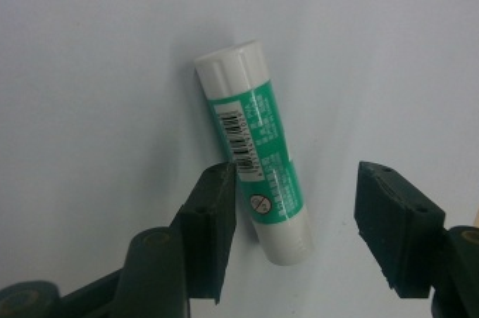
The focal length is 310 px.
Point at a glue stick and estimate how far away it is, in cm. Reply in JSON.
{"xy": [233, 71], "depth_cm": 10.2}
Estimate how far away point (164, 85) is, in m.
0.115
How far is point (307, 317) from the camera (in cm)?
19.2
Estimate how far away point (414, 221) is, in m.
0.070
